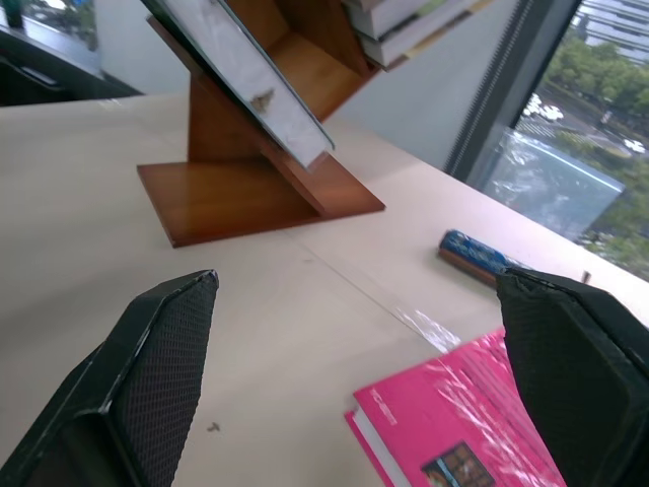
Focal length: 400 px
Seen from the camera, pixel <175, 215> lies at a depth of 0.43 m.
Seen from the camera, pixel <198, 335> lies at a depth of 0.09 m.
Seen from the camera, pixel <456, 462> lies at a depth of 0.27 m.
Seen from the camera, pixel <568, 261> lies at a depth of 0.58 m.
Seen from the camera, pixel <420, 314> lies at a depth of 0.41 m.
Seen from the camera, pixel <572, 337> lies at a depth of 0.07 m.
